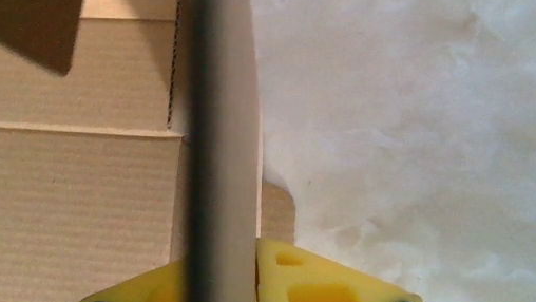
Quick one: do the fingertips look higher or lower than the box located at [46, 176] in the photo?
lower
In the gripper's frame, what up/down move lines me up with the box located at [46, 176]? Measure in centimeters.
down 2.8
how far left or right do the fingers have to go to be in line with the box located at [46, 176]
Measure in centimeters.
left 8.4
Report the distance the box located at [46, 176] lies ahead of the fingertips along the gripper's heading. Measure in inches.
2.8
